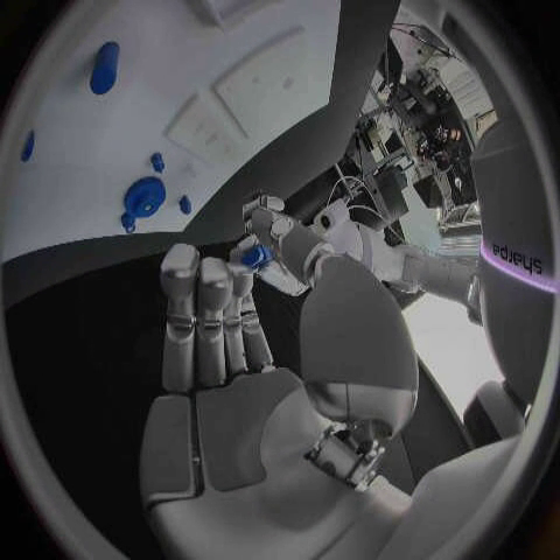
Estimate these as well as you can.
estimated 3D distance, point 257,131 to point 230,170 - 3.4 inches
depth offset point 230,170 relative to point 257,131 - 2.4 inches
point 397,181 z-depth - 38.3 inches
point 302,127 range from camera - 10.5 inches
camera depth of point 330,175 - 49.7 inches
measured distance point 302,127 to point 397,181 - 49.1 inches
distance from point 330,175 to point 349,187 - 10.5 inches
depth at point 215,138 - 6.6 inches
